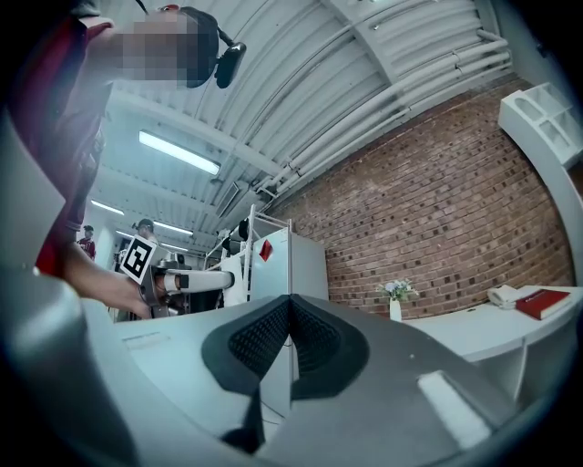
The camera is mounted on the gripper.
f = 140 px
Can you tell how far point <182, 185> is from the camera?
Options: 8.1 feet | 1.7 feet | 3.7 feet
8.1 feet
Can you tell me whether point <407, 260> or point <318, 210> is closer to the camera?
Options: point <318, 210> | point <407, 260>
point <407, 260>
Looking at this photo, what's the depth of point <215, 176>?
Options: 6.1 feet | 3.9 feet | 2.4 feet
6.1 feet
So how far away from us is point <340, 122> in this picture?
Options: 7.3 feet | 3.9 feet
3.9 feet
